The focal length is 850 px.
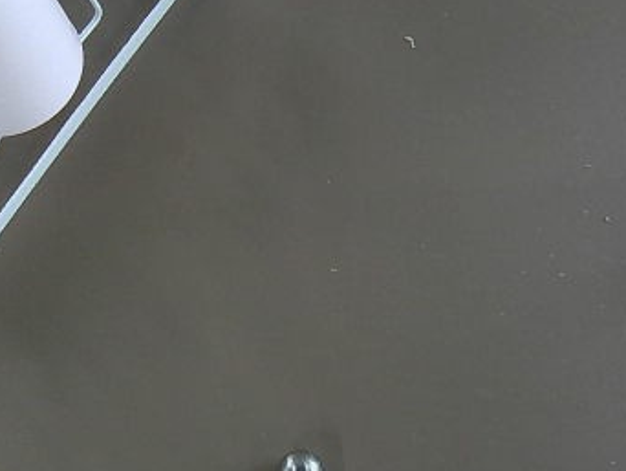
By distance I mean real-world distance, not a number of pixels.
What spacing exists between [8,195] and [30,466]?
14.6cm

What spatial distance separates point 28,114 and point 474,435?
0.28 meters

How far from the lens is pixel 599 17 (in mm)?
496

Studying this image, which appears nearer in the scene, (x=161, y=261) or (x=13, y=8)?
(x=13, y=8)

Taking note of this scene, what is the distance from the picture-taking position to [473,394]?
0.46 metres

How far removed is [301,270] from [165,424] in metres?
0.11

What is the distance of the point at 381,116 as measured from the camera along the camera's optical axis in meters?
0.48

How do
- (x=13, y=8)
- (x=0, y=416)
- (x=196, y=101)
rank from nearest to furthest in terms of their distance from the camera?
(x=13, y=8), (x=0, y=416), (x=196, y=101)

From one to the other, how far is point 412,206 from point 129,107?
16.7 centimetres

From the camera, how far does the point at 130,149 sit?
0.47 meters

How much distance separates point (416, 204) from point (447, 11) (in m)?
0.11

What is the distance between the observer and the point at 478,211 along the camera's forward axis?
0.47m

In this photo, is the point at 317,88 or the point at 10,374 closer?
the point at 10,374

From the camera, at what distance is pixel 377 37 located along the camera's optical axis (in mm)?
488

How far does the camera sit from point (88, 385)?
45.2cm

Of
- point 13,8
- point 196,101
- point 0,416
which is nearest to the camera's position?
point 13,8

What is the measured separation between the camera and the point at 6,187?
0.47m

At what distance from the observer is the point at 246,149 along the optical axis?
47.5cm

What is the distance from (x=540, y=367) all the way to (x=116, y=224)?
0.24m

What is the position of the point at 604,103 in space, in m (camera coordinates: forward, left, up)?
(0.488, -0.166, 0.075)

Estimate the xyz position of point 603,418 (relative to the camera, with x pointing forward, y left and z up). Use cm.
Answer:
(46.0, -15.8, -10.0)

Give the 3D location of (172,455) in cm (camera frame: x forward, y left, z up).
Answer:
(44.8, 7.4, -11.6)

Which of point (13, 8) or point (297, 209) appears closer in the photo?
point (13, 8)
